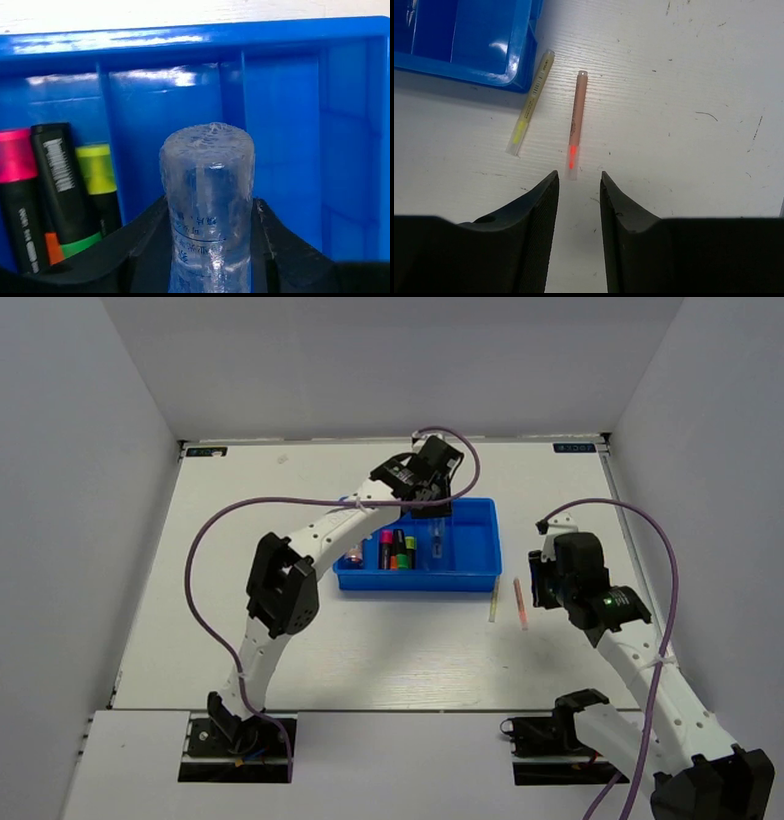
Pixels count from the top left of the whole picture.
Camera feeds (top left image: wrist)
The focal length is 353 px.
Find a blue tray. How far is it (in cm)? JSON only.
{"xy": [358, 126], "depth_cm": 24.2}
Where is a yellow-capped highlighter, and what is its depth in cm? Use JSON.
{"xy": [96, 171], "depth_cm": 23.8}
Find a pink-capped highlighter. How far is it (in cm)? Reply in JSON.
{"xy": [10, 157], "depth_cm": 22.3}
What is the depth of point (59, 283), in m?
0.05
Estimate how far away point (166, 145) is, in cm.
13.8
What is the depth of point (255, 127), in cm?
28.0
